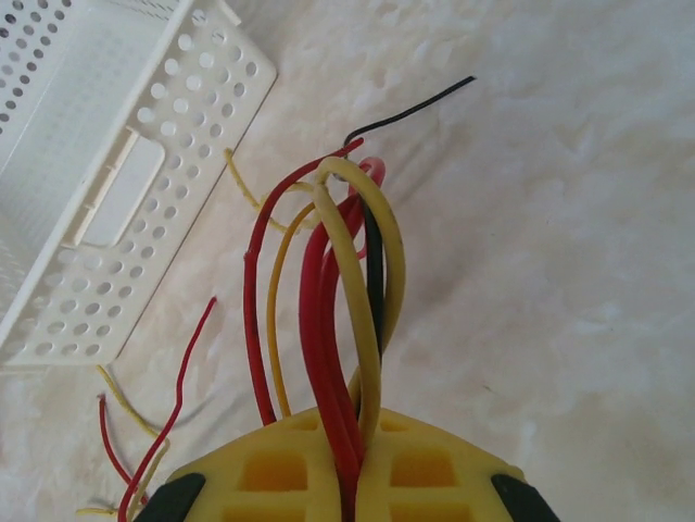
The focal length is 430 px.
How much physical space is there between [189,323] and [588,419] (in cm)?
22.4

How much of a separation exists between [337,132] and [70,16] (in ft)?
1.218

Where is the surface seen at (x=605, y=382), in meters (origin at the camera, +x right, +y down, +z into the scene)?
(0.098, 0.044, 0.162)

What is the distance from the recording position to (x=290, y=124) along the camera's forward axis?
272 millimetres

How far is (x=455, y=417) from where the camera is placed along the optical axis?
18.4 centimetres

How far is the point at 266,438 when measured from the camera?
0.245 feet

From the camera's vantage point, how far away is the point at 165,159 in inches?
9.77

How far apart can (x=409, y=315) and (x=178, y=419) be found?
6.25 inches

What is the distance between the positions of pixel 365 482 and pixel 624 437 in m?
0.139

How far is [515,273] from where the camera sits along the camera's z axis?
187 mm

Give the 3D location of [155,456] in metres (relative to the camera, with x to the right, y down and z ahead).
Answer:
(-0.118, 0.117, 0.260)

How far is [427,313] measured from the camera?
201 millimetres

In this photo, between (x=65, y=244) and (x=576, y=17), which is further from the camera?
(x=65, y=244)

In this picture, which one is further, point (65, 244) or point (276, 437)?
point (65, 244)

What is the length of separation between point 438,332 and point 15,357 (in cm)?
23.0

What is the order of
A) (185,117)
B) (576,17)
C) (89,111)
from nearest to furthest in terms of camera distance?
(576,17), (185,117), (89,111)

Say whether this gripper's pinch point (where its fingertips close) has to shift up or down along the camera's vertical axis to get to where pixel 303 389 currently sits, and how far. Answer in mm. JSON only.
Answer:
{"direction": "down", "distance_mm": 29}

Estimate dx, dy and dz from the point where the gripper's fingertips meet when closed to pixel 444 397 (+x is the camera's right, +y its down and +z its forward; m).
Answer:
(0.042, 0.023, 0.095)

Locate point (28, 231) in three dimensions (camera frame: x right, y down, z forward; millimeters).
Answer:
(-296, -32, 393)

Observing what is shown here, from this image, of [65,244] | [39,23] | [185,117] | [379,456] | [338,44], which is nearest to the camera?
[379,456]

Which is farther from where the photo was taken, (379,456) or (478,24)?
(478,24)

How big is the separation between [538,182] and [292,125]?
0.154 m

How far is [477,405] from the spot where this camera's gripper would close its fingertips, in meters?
0.106

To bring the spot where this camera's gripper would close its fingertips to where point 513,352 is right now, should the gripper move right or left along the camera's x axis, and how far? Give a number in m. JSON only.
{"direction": "right", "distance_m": 0.069}

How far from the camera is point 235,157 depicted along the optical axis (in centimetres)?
29.0

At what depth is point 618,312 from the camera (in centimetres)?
16.5

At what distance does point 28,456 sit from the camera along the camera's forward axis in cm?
32.0
